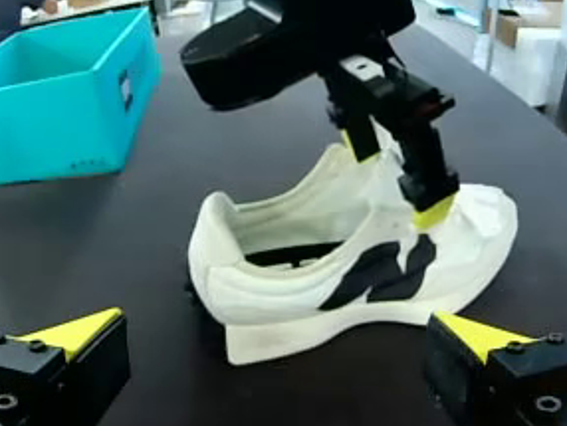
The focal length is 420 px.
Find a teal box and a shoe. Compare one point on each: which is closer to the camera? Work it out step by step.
Teal box: pixel (52, 104), depth ≈ 45.0 cm
Shoe: pixel (298, 238), depth ≈ 31.8 cm
Comparison: 31.8 < 45.0
Closer to the camera: shoe
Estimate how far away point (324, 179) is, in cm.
30.8
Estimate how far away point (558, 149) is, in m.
0.505
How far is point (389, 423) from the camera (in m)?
0.237
